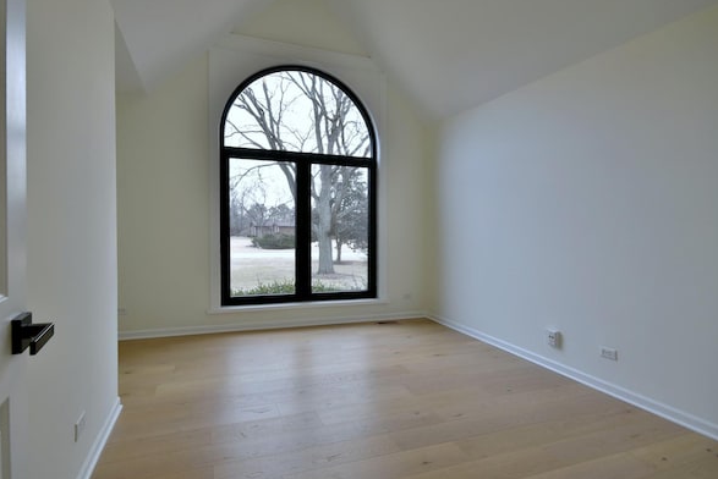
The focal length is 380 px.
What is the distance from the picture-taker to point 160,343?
373 centimetres

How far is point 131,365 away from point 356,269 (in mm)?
2598

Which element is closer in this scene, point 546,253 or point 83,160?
point 83,160

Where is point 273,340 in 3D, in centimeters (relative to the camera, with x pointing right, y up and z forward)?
(-88, -103, 389)

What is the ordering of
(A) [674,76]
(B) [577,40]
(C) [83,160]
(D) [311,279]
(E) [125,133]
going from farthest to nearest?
(D) [311,279] > (E) [125,133] > (B) [577,40] > (A) [674,76] > (C) [83,160]

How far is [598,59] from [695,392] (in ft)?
7.59

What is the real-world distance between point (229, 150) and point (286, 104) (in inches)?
35.2

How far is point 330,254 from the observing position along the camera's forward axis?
15.5 feet

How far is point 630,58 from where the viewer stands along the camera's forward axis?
255 centimetres

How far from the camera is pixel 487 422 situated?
2.29 m

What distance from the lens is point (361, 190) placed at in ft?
15.9

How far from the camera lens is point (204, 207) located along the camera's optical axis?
4093mm

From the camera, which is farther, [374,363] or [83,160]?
[374,363]

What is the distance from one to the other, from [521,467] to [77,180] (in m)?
2.47

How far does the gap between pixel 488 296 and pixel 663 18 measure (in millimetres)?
2574

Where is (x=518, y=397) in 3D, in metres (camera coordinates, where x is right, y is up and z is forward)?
(1.10, -1.10, 2.63)

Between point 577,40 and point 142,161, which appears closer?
point 577,40

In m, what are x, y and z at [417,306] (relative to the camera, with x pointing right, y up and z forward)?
(0.77, -0.87, 4.97)

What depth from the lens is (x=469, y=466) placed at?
1.87 meters

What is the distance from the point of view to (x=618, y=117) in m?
2.63

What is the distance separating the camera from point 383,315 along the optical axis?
480cm

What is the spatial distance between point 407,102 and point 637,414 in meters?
3.94

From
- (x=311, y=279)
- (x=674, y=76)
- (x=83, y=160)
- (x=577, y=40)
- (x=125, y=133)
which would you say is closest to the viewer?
(x=83, y=160)
